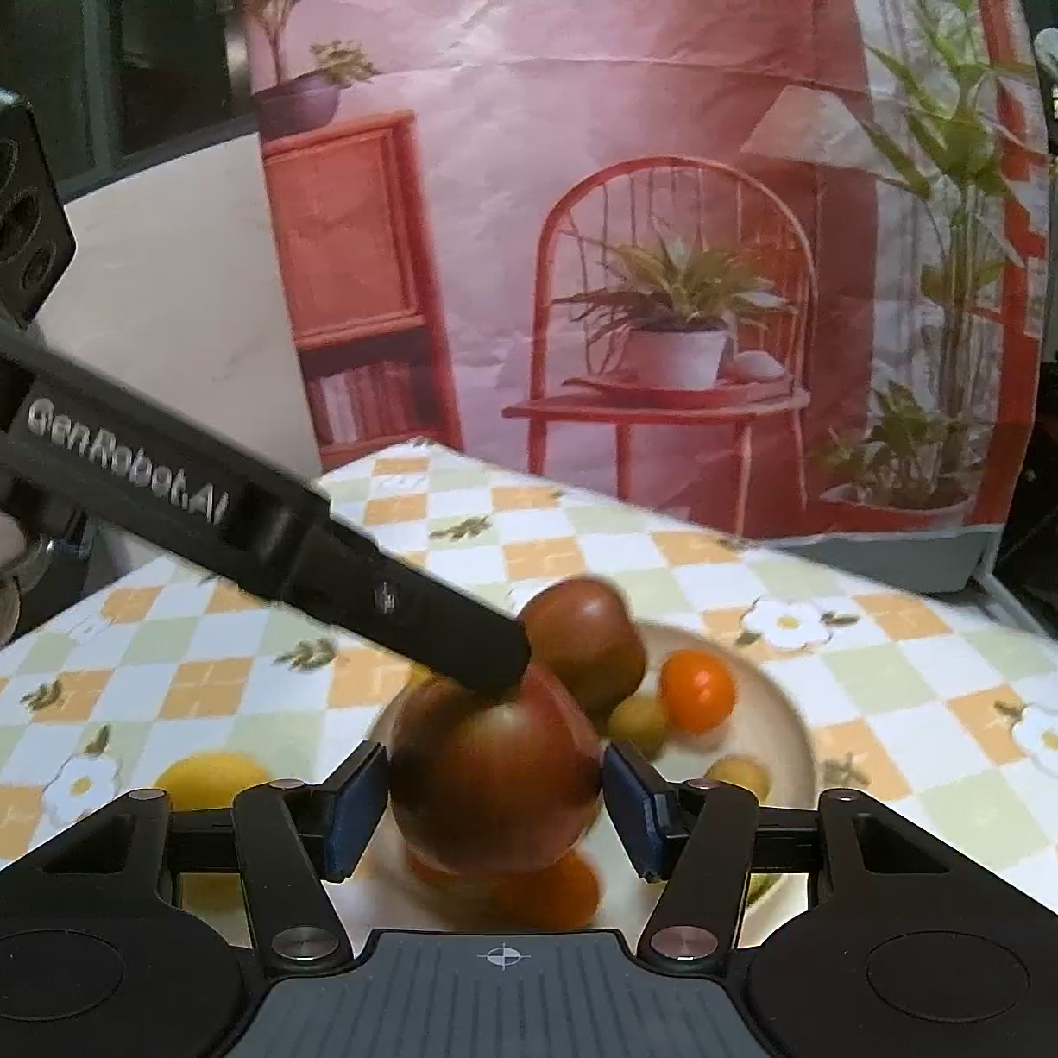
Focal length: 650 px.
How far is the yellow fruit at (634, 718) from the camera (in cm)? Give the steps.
Real size ~ 2.6 cm
Opposite edges: (616, 708), (667, 736)
Size in pixels = sqrt((667 - 616)**2 + (736 - 708)**2) = 58 px
Depth = focal length * real size / size in pixels = 650 * 2.6 / 58 = 29.1 cm
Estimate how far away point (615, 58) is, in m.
0.589
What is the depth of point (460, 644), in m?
0.130
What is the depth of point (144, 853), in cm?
6.8
